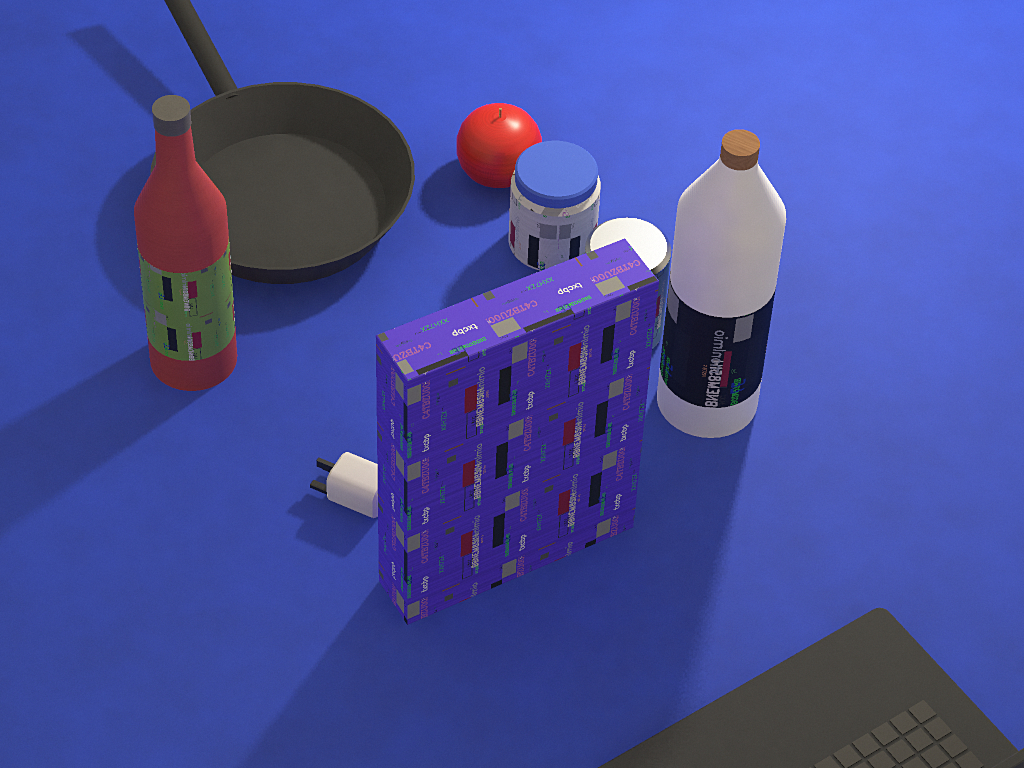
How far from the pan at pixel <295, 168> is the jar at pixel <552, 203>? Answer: I'd say 0.28 m.
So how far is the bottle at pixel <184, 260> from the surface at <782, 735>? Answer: Looks like 0.62 m.
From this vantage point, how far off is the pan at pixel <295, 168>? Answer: Around 2.51 m.
